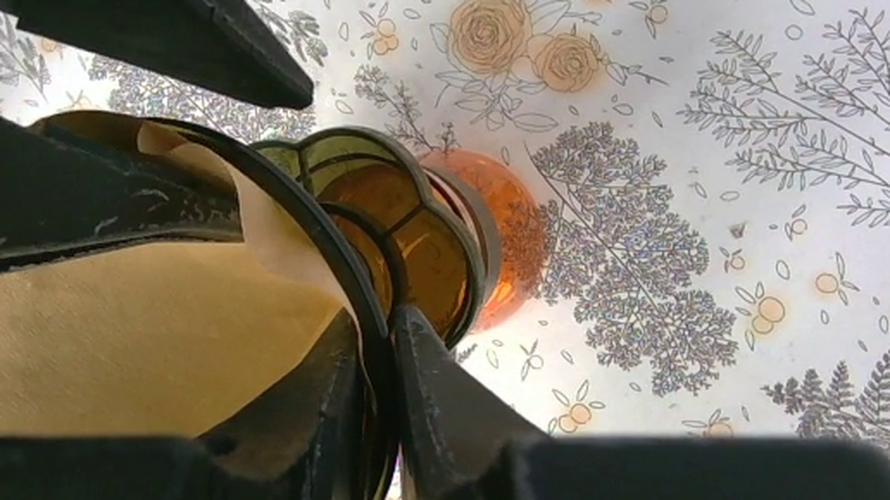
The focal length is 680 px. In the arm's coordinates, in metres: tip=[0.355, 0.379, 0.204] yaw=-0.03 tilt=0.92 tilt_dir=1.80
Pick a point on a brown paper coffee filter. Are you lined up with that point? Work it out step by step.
Brown paper coffee filter: at (157, 338)
Going straight down, the gripper lands at: (506, 280)
Gap right in the picture ≈ -0.040 m
Gap up in the picture ≈ -0.001 m
Picture right, in the arm's axes = (cos(yaw), sin(yaw)) = (cos(-0.03), sin(-0.03)) = (1.000, -0.030)
Picture up, in the arm's axes = (-sin(yaw), cos(yaw)) = (0.030, 1.000)
Move = gap right * picture right + gap up * picture up = -0.040 * (1.000, -0.030) + (-0.001) * (0.030, 1.000) = (-0.040, 0.000) m
Goal = tip + move = (0.355, 0.379) + (-0.040, 0.000) = (0.315, 0.379) m
Length of the move = sqrt((-0.040)^2 + 0.000^2) = 0.040 m
Lined up (within 0.02 m)? 0.040 >= 0.02, so no
